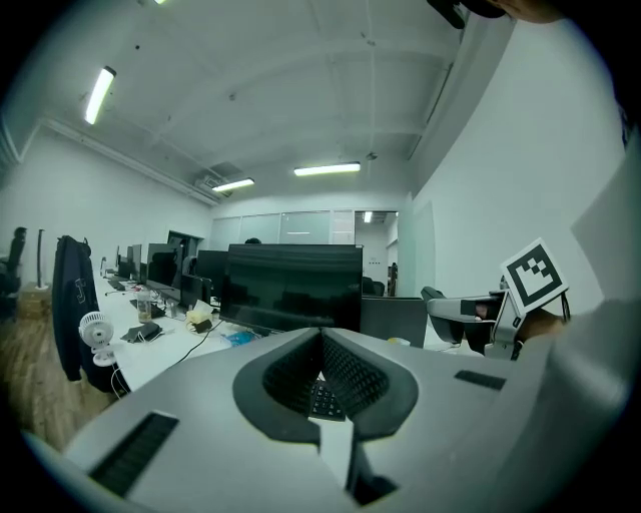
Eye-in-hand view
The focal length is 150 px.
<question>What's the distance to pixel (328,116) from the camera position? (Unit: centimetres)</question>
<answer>229.9 cm</answer>
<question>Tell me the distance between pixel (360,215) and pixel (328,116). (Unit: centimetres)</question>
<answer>239.4 cm</answer>
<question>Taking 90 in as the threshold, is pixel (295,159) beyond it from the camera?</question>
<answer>yes</answer>
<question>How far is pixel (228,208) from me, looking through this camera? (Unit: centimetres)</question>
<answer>472.4 cm</answer>
